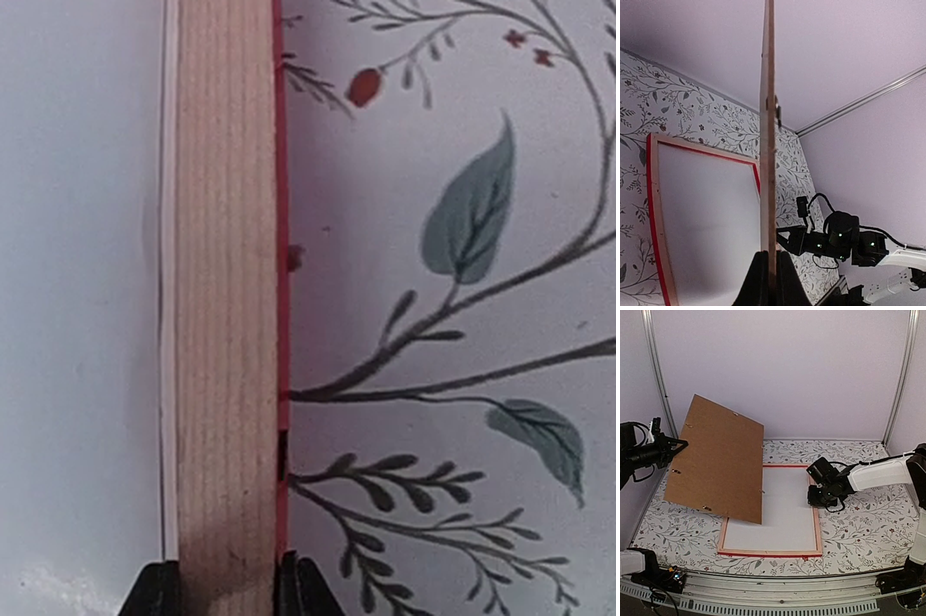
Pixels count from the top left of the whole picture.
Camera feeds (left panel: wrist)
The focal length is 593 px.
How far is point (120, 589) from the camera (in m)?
0.109
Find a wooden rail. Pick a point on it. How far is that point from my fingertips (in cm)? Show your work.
Where the fingertips would meet: at (230, 585), depth ~ 9.3 cm
Wooden rail: at (221, 218), depth ~ 8.7 cm
Forward = object depth - fingertip depth = 8.7 - 9.3 = -0.6 cm
Right of the fingertips ~ -0.1 cm
Down from the fingertips ~ -6.2 cm
Straight-line distance = sqrt(forward**2 + right**2 + down**2) = sqrt((-0.6)**2 + (-0.1)**2 + (-6.2)**2) = 6.2 cm
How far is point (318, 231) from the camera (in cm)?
10.6
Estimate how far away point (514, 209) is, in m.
0.099
